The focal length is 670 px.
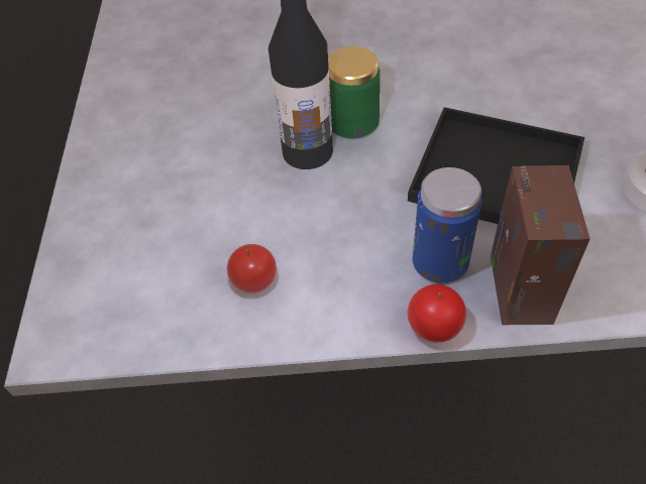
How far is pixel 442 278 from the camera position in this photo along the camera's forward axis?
82.9cm

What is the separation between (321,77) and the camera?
863mm

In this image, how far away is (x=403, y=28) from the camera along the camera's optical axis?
1178 millimetres

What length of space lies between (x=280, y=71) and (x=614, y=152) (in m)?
0.498

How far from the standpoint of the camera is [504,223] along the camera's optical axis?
77.9cm

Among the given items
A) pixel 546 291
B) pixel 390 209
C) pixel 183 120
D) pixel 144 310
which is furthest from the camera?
pixel 183 120

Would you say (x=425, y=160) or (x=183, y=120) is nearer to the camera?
(x=425, y=160)

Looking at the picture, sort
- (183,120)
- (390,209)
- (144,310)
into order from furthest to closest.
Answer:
(183,120) → (390,209) → (144,310)

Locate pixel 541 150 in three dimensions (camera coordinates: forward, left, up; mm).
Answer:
(973, -318, 133)

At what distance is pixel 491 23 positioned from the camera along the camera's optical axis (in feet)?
3.853

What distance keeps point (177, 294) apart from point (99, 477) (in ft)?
2.988

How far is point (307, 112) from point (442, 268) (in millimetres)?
276

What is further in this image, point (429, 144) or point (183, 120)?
point (183, 120)

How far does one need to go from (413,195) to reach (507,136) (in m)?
0.193

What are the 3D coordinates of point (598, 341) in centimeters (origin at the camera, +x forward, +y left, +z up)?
(78.8, -32.4, -11.7)

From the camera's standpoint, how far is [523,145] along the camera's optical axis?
98.2 centimetres

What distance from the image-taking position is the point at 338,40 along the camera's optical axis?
3.826 ft

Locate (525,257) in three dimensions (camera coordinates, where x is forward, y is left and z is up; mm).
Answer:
(695, -210, -16)

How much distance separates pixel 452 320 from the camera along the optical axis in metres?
0.750

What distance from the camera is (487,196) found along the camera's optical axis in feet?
3.035

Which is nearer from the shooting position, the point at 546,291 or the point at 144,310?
the point at 546,291

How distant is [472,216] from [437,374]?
99.5cm

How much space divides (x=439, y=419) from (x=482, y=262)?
840mm
